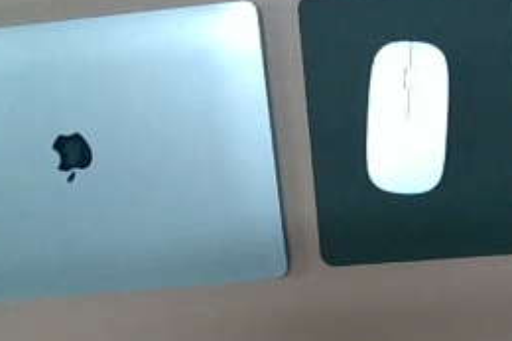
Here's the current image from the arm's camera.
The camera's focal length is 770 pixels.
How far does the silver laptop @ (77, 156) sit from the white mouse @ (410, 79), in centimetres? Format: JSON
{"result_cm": 25.7}
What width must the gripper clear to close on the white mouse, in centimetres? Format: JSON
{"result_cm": 5.9}
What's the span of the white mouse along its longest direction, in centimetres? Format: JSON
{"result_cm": 11.2}
